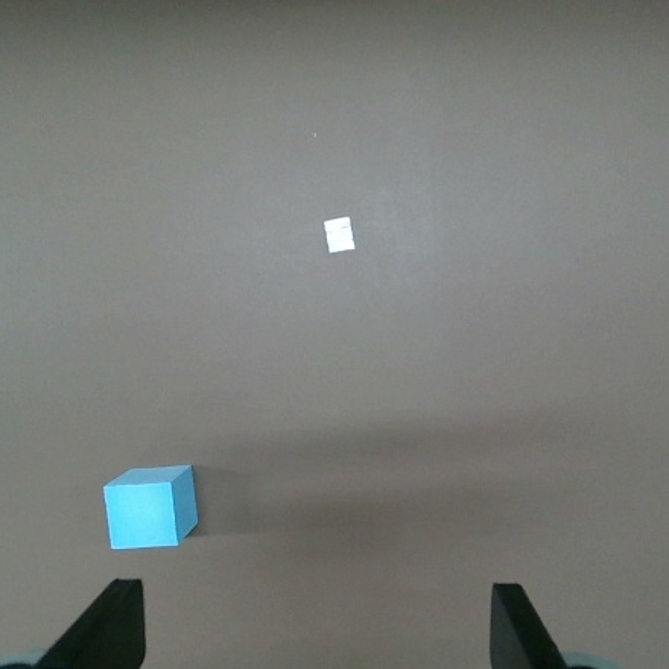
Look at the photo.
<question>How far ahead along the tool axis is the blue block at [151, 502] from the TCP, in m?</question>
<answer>In the pointing direction, the distance still to close between the jaws and the blue block at [151, 502] is 0.349 m.</answer>
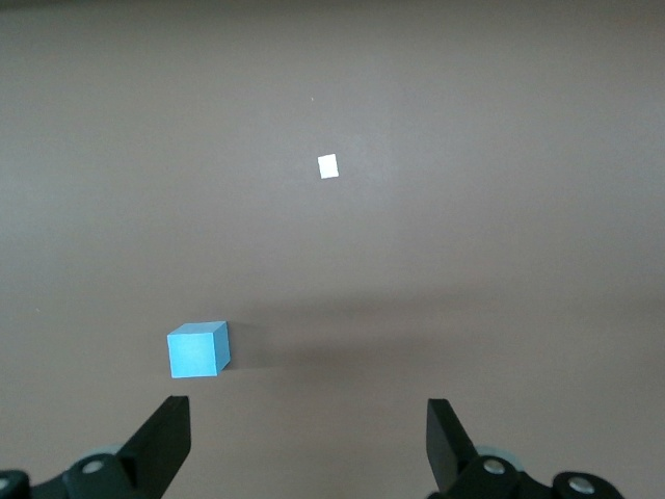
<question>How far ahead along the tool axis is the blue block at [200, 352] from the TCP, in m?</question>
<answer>In the pointing direction, the distance still to close between the jaws and the blue block at [200, 352] is 0.352 m.</answer>
